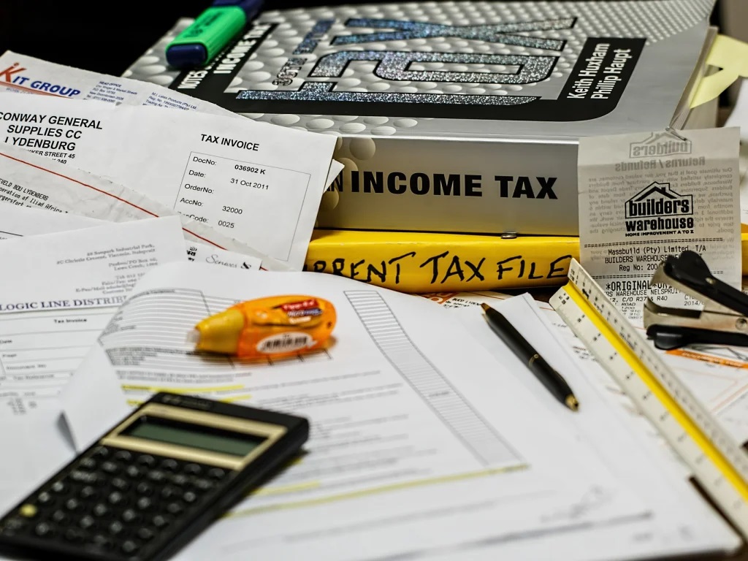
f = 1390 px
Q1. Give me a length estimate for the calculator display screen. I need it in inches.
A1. 2.5 in.

